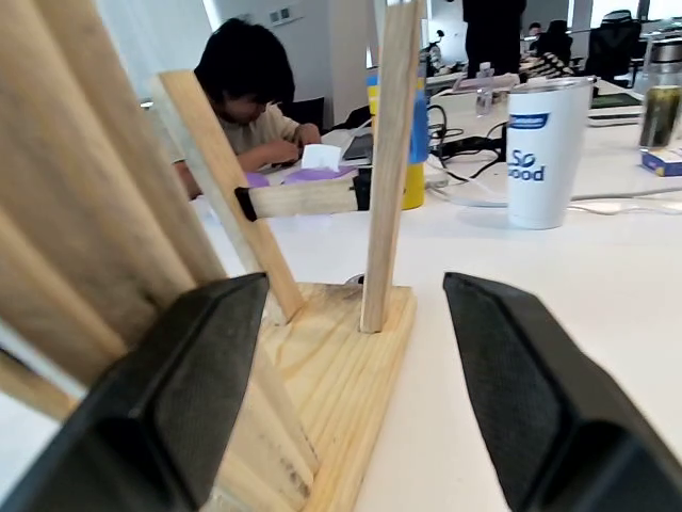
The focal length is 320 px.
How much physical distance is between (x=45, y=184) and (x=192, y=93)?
180 mm

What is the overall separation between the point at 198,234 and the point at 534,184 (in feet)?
1.416

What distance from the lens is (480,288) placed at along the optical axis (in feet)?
0.262

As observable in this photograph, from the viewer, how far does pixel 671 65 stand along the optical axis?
0.517 metres

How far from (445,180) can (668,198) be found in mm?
317

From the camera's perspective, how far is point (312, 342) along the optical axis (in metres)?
0.268

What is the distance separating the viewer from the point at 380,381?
0.223m

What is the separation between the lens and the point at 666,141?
0.570 metres

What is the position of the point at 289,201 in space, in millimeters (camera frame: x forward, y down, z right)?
(231, -51, -40)

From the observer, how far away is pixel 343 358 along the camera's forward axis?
24.6cm

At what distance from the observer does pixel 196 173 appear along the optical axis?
0.727ft

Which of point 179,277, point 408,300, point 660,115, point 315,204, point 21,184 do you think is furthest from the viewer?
point 660,115

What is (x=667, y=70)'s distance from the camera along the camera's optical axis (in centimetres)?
52.6

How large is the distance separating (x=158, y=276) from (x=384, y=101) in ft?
0.468

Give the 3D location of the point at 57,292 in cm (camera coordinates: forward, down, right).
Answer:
(6.1, 0.4, -5.5)

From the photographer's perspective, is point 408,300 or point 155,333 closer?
point 155,333

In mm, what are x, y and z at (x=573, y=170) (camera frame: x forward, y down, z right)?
(378, -119, 267)

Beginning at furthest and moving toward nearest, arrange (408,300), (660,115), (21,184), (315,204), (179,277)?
(660,115)
(408,300)
(315,204)
(179,277)
(21,184)

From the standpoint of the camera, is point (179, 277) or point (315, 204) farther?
point (315, 204)

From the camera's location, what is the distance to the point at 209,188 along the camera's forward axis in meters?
0.226

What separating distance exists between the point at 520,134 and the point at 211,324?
0.442m

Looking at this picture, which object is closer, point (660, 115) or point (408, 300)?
point (408, 300)

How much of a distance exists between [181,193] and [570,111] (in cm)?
41.7
